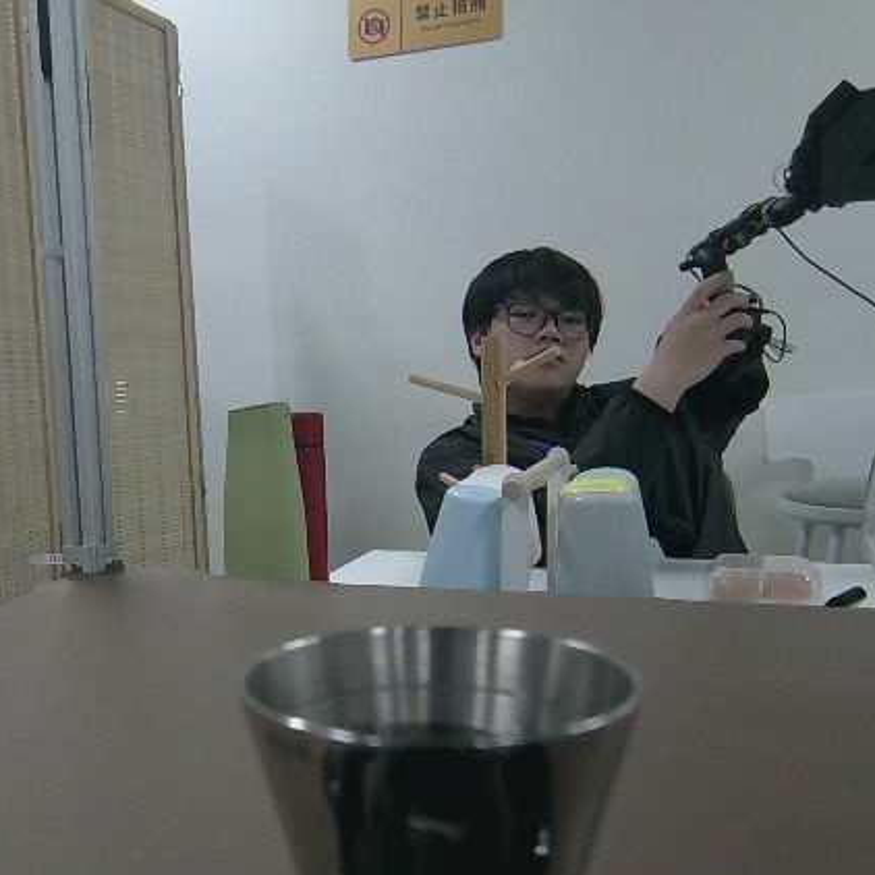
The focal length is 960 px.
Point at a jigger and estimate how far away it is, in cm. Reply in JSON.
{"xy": [442, 761], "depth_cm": 9.4}
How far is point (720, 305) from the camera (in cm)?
119.8
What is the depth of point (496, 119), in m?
2.429
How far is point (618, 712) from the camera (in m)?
0.105
